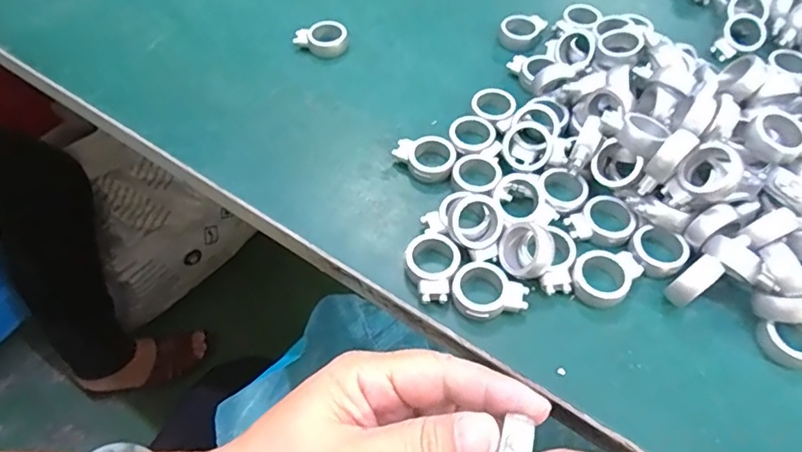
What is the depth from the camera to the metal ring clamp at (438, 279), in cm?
26.0
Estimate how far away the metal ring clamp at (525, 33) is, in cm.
36.2
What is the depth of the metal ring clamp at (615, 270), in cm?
25.3
